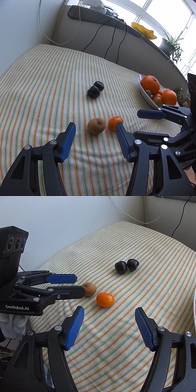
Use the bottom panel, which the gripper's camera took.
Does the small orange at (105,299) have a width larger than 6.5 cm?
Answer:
nope
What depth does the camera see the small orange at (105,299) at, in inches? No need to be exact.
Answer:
Around 6 in.
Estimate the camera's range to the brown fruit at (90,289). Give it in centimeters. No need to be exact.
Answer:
17 cm from the camera.
